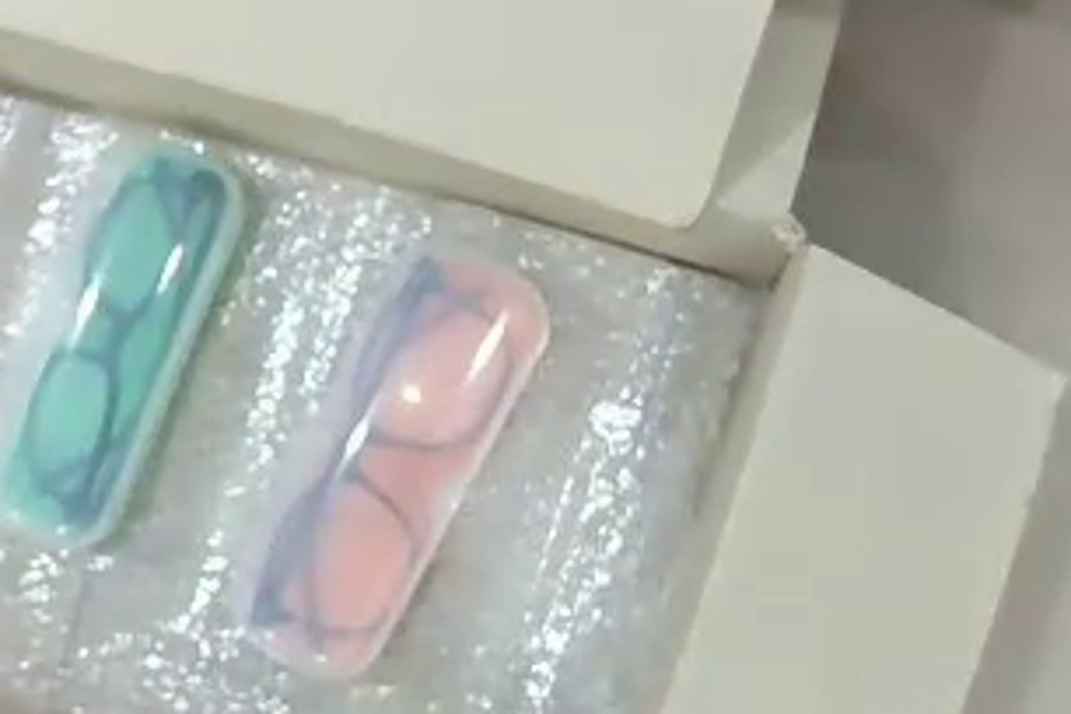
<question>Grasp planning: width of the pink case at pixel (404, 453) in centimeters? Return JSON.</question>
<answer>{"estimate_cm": 4.9}</answer>
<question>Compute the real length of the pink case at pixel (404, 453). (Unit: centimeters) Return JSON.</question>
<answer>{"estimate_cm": 16.8}</answer>
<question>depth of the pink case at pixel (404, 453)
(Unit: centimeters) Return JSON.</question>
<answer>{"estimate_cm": 47.5}</answer>
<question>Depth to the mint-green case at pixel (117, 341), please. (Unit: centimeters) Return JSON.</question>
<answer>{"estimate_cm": 49.0}</answer>
